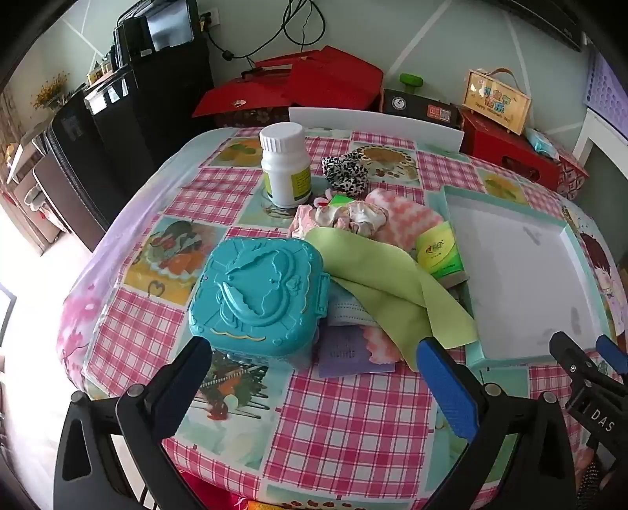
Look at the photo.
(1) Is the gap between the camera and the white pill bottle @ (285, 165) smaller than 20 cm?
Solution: No.
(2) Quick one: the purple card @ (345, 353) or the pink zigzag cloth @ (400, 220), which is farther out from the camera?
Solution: The farther one is the pink zigzag cloth.
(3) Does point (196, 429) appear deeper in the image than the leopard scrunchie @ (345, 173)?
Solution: No.
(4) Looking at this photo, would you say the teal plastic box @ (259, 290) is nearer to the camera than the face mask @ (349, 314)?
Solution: Yes.
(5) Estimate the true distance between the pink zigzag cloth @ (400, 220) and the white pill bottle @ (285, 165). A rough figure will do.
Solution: About 14 cm apart.
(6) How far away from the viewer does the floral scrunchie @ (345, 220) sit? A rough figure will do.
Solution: Around 19 cm.
